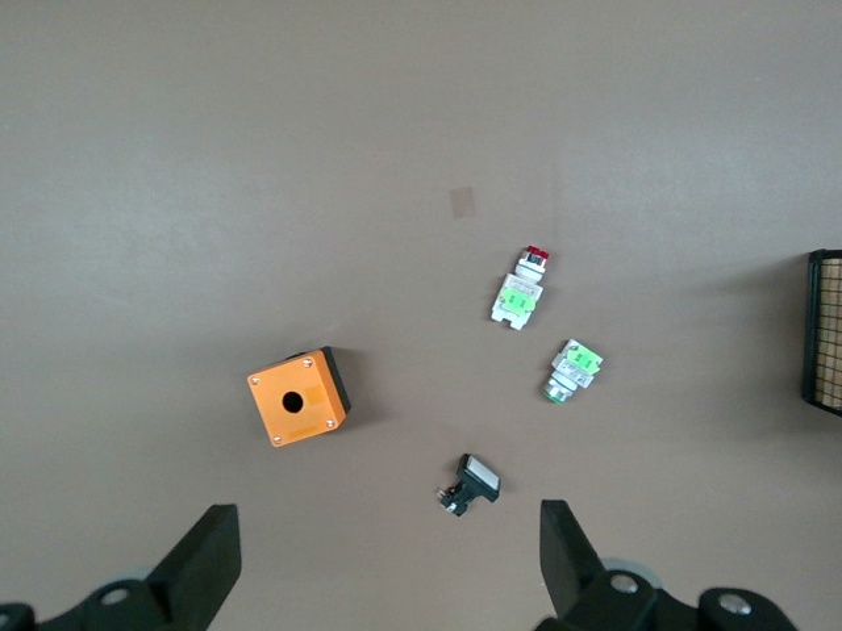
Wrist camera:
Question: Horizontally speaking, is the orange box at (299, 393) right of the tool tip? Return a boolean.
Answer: false

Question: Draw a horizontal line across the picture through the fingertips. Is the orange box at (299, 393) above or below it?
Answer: above

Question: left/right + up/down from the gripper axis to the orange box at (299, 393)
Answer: left 0.113 m; down 0.038 m

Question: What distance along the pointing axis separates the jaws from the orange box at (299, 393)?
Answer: 0.333 m

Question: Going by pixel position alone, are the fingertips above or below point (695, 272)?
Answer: below

